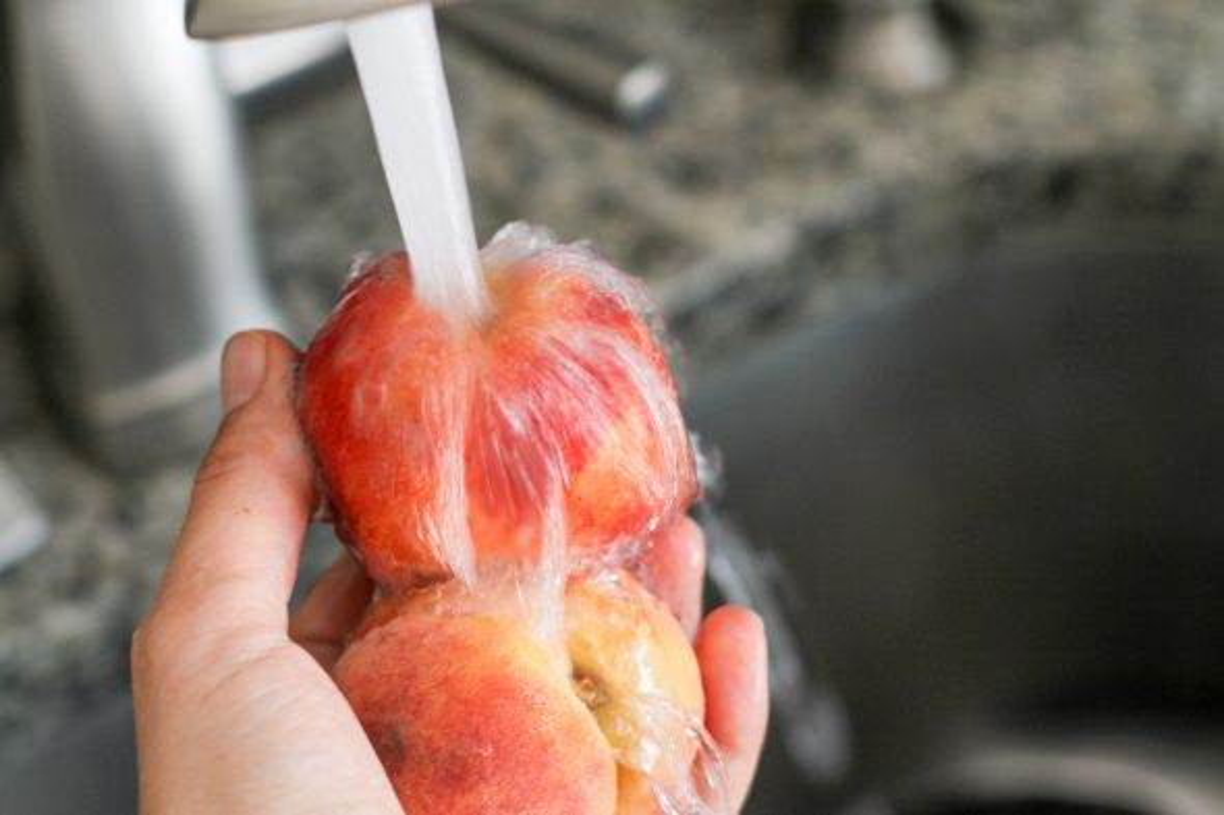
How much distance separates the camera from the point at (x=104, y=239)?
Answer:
Maybe 604 mm.
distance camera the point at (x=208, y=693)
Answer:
Roughly 448 mm from the viewpoint.
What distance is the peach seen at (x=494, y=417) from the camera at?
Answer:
The camera is 441 mm from the peach seen at (x=494, y=417).
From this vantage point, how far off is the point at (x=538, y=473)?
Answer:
The depth is 440 mm.
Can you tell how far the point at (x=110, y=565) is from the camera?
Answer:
Maybe 612 mm.
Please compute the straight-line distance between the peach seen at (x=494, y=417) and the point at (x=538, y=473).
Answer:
My estimate is 13 mm.
